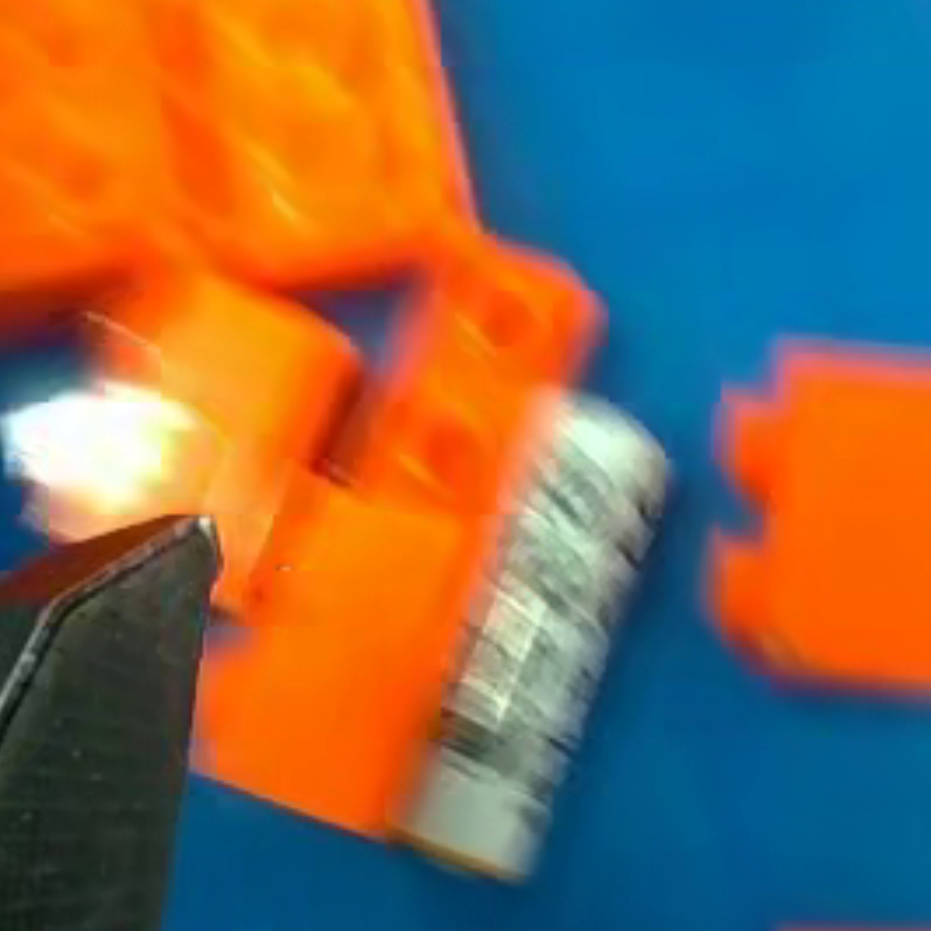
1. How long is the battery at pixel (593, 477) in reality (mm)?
46 mm
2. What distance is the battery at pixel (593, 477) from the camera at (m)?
0.135 m
